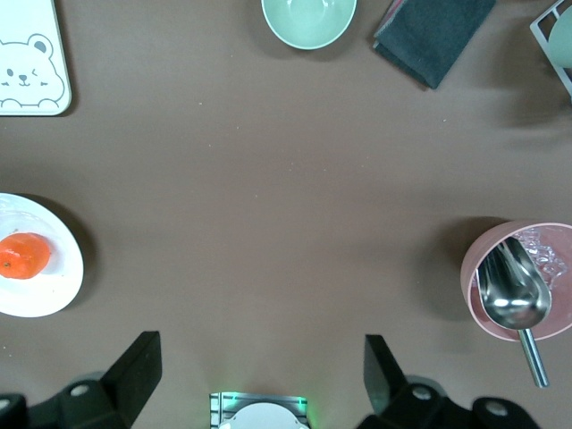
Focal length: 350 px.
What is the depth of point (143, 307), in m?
0.63
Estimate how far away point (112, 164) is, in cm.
55.4
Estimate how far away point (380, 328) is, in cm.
64.4
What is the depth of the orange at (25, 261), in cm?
56.3
